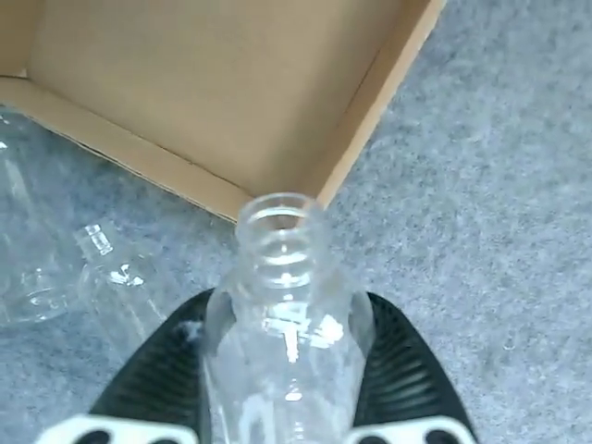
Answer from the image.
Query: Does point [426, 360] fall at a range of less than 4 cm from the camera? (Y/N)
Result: N
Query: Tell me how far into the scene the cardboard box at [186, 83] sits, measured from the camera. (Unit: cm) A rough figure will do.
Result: About 19 cm from the camera.
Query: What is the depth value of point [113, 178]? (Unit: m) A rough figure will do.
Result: Estimated at 0.21 m.
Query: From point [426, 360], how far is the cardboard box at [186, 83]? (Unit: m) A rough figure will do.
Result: I get 0.16 m.
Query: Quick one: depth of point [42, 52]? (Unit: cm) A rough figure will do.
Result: About 19 cm.
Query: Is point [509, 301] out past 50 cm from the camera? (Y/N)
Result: N
